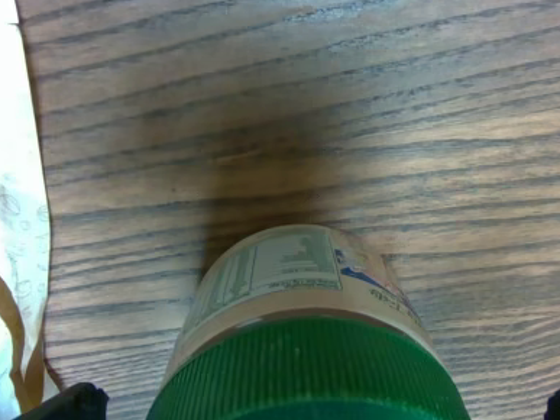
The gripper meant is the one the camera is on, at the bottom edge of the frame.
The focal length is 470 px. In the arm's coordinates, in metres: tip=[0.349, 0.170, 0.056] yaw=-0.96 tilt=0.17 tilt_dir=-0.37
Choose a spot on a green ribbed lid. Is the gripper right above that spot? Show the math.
Green ribbed lid: at (313, 413)
Spot straight below the gripper: (309, 284)
Gap right in the picture ≈ -0.006 m
Gap up in the picture ≈ 0.016 m, after correcting for the viewing angle (in raw pixels, the point is below the landing spot)
Picture right, in the arm's axes = (cos(yaw), sin(yaw)) = (cos(-0.96), sin(-0.96)) = (0.574, -0.819)
Picture up, in the arm's axes = (-sin(yaw), cos(yaw)) = (0.819, 0.574)
Move = gap right · picture right + gap up · picture up = -0.006 · (0.574, -0.819) + 0.016 · (0.819, 0.574) = (0.010, 0.014) m
Goal = tip + move = (0.349, 0.170) + (0.010, 0.014) = (0.359, 0.184) m
Distance to move = √(0.010² + 0.014²) = 0.017 m
Lined up (within 0.02 m)? 0.017 < 0.02, so yes
